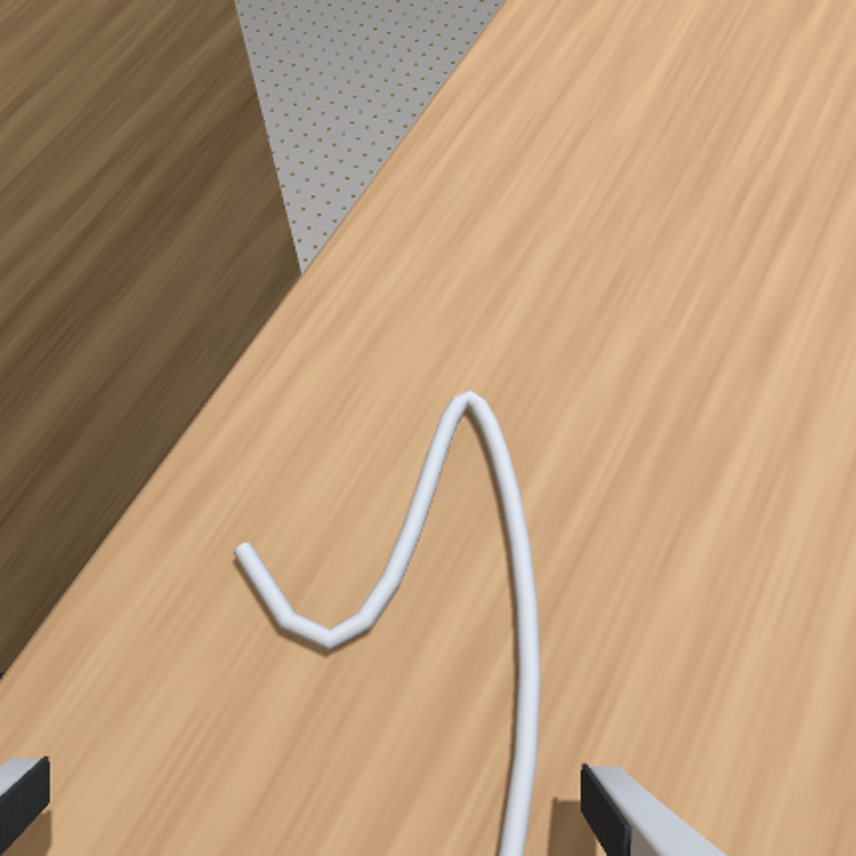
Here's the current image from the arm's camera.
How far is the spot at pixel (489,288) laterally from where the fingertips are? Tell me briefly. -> From here, 4.4 centimetres right.
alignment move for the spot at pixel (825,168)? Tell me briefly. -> Adjust 14.3 centimetres right and 14.5 centimetres up.
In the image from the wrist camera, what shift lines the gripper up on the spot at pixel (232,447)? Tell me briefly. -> You'd go 2.5 centimetres left and 6.3 centimetres up.
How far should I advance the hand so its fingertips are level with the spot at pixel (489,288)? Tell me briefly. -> About 6.9 centimetres.
